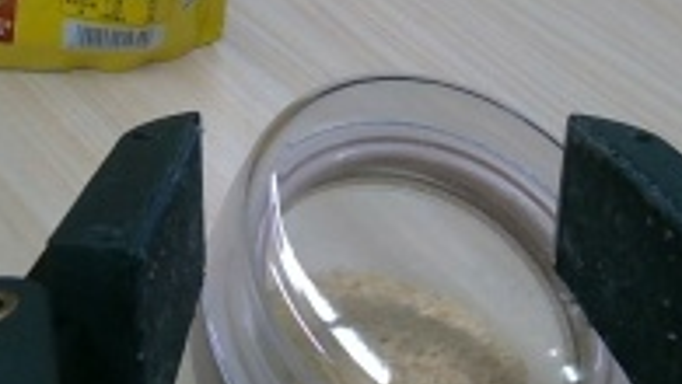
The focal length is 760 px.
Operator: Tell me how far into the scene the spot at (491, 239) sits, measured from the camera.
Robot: approximately 16.5 cm
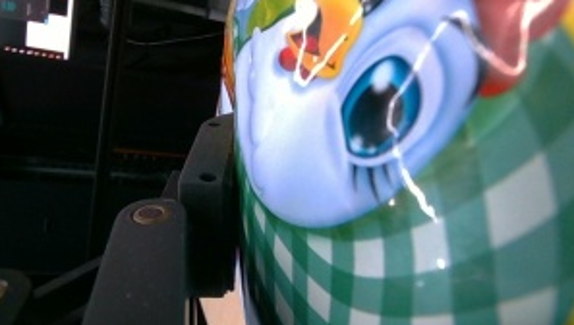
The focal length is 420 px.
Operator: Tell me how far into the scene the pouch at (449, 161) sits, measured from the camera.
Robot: approximately 4.2 cm
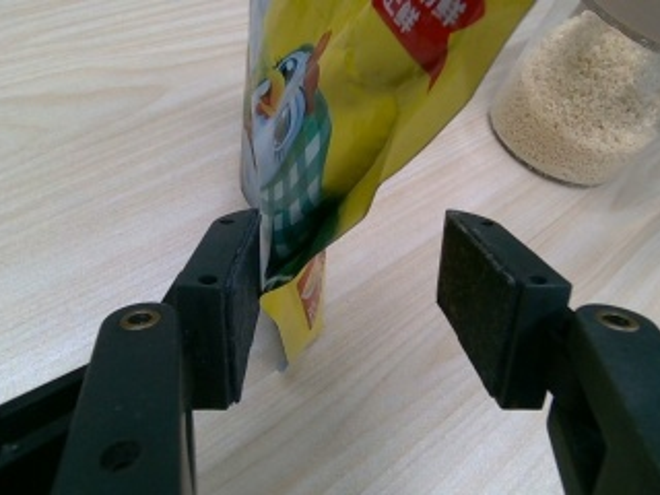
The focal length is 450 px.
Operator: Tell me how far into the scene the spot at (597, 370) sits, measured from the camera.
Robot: approximately 6.3 cm
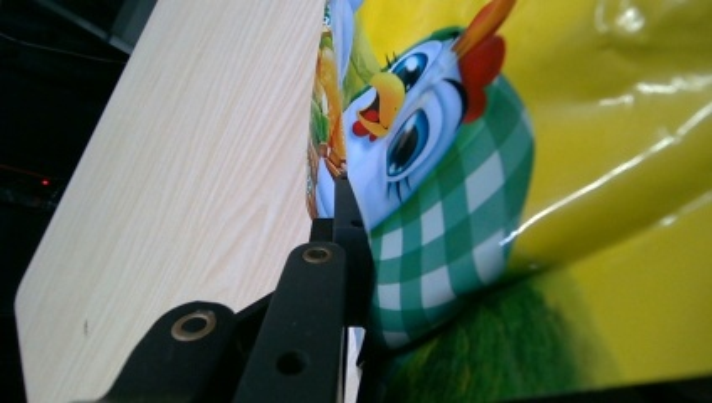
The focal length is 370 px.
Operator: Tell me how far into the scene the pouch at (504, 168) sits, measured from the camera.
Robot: approximately 5.8 cm
